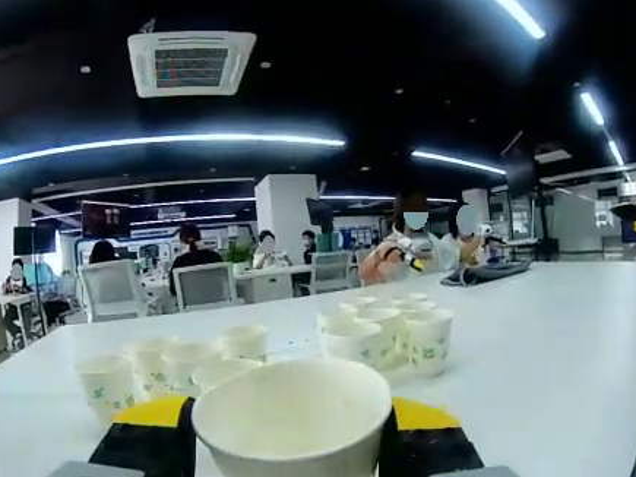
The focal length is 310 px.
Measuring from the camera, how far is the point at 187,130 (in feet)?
12.047

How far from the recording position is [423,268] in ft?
5.409

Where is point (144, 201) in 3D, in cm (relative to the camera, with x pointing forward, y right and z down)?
(506.1, -320.6, -74.4)

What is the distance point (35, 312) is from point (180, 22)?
3772 millimetres

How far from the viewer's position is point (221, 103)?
3.168 meters

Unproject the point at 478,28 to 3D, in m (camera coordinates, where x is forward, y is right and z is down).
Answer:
(1.992, 1.458, -1.880)

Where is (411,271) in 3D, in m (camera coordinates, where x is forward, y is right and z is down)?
(1.605, 0.505, 0.171)

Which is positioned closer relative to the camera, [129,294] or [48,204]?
[129,294]

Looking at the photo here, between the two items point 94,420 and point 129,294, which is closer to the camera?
point 94,420

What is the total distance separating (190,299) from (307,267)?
1368mm

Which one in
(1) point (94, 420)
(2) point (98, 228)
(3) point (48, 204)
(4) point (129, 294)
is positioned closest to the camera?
(1) point (94, 420)

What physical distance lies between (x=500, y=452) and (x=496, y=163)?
6481mm

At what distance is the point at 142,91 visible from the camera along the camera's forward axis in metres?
2.215

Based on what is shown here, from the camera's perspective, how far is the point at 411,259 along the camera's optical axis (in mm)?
1611

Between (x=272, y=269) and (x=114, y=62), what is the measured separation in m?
2.579

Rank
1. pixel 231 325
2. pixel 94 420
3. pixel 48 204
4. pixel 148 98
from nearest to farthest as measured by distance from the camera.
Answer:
pixel 94 420
pixel 231 325
pixel 148 98
pixel 48 204

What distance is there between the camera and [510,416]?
0.768 ft

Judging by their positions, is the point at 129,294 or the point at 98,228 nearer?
the point at 129,294

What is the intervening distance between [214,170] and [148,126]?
2083 mm

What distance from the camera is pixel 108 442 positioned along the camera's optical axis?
63 millimetres

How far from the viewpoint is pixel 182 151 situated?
4.293 m

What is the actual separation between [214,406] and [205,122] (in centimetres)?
402.2

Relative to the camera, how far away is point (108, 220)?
2.486 m
